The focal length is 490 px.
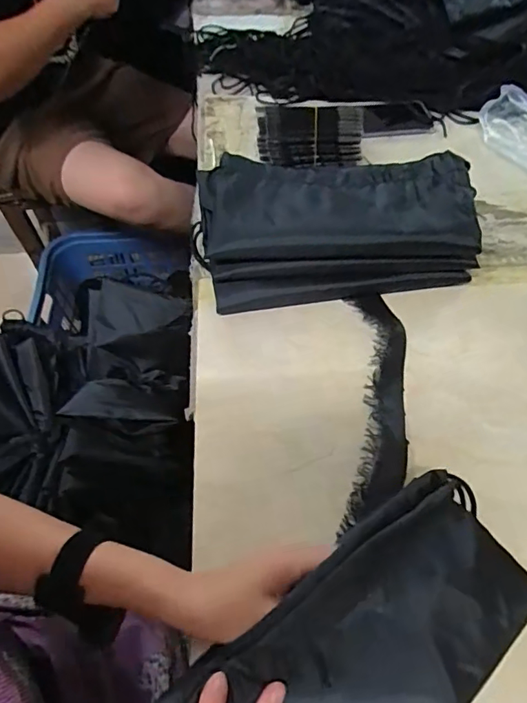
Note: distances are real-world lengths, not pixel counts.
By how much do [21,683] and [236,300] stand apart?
0.367 metres

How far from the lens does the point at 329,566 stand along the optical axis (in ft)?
1.025

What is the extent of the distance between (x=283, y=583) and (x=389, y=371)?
0.772 ft

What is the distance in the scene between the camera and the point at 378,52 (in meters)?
0.782

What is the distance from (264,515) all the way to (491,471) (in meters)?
0.202

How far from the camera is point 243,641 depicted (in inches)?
12.20

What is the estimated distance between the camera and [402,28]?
2.530ft

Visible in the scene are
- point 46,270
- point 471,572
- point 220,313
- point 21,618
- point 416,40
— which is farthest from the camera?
point 46,270

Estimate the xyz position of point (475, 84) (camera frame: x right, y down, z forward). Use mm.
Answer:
(330, -415, 768)

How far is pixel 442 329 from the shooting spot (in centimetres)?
52.3

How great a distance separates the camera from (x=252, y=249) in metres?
0.499

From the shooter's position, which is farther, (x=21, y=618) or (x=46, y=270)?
(x=46, y=270)

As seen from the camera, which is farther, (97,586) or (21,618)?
(21,618)

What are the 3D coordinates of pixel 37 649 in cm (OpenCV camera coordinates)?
(-18.5, 24.4, 40.3)

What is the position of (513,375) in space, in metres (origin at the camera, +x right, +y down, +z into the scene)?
(0.248, 0.023, 0.490)

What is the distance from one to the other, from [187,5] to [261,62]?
0.373 m

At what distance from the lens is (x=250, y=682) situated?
310 mm

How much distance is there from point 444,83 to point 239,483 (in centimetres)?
68.7

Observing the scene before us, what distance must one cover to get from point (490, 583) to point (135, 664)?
347 millimetres

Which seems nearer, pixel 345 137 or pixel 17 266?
pixel 345 137

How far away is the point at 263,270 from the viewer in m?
0.514

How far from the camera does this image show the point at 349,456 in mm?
430

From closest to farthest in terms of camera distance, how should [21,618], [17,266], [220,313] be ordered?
[21,618], [220,313], [17,266]
